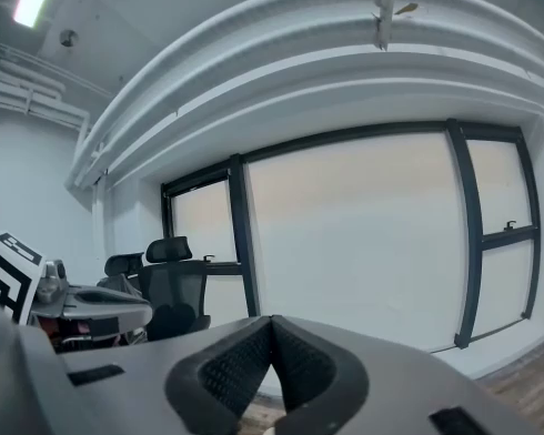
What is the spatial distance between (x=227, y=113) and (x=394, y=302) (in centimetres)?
179.5

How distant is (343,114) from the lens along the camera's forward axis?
96.0cm

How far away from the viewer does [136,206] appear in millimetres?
1422

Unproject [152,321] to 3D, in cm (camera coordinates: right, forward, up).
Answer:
(-83.6, 88.5, -70.5)

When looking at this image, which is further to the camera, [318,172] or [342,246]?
[318,172]

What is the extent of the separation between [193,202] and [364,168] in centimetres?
149.9

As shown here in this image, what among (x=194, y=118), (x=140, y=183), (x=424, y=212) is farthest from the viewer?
(x=140, y=183)

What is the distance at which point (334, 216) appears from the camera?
114.6 cm

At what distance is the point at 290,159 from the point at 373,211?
2.372ft

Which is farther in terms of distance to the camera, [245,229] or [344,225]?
[245,229]

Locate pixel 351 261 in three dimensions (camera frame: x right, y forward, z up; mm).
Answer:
(556, 1082, -298)

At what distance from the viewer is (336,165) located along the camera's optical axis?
1.166 m

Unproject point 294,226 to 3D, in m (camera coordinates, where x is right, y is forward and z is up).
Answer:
(0.169, 1.238, -0.069)

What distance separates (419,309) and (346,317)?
0.550 meters

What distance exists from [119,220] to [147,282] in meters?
1.137

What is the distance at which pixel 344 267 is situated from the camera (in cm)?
109.3

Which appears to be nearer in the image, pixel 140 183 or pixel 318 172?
pixel 318 172

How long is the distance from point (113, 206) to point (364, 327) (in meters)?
2.911

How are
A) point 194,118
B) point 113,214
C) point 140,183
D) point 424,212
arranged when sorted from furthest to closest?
1. point 113,214
2. point 140,183
3. point 194,118
4. point 424,212

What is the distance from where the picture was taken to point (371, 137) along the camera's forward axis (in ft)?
3.578

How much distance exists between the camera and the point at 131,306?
0.129 m

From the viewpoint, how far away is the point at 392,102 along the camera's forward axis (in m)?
0.802

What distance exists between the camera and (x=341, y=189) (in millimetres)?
1145
